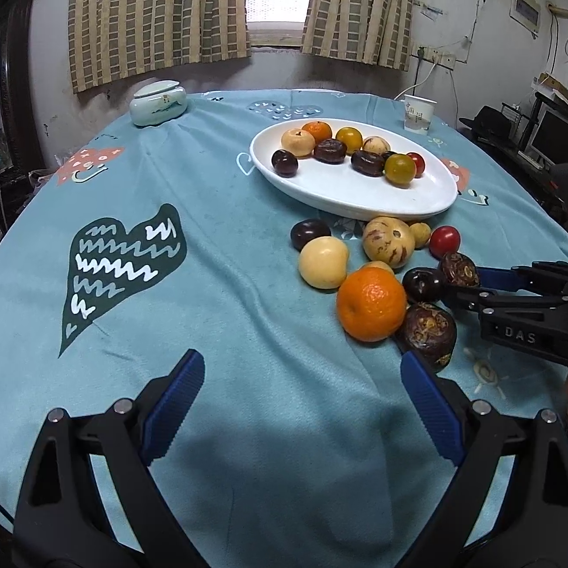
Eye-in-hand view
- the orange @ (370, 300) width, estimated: 4 cm
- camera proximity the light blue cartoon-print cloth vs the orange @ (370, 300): the orange
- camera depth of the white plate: 28 cm
